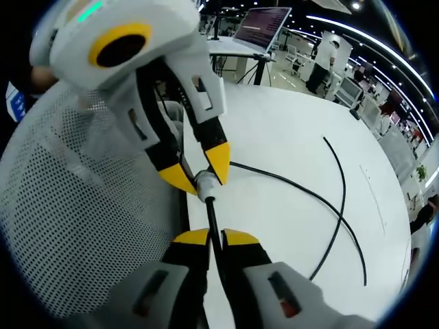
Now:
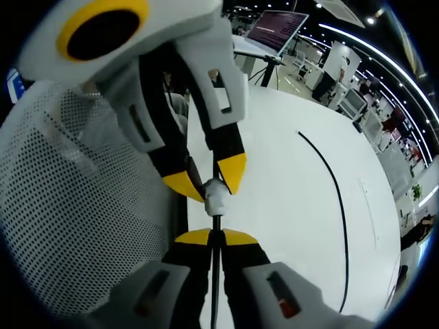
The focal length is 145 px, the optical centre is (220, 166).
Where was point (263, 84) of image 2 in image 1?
[255, 83]
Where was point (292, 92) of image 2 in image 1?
[287, 87]
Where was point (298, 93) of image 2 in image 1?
[294, 88]
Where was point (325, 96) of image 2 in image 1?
[321, 88]
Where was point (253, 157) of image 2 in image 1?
[249, 154]
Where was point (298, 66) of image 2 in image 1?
[290, 60]
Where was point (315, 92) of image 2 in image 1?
[308, 84]
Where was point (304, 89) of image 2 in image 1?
[300, 83]
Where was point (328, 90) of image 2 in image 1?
[323, 80]
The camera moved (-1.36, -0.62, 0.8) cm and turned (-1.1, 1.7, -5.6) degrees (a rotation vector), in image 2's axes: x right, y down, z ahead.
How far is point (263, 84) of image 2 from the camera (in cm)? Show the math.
Same point in image 1: (255, 83)
Lens distortion: too large to triangulate
Estimated depth ≈ 65.5 cm
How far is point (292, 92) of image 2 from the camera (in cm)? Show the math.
Same point in image 1: (287, 87)
Lens distortion: too large to triangulate
Estimated depth ≈ 264.5 cm
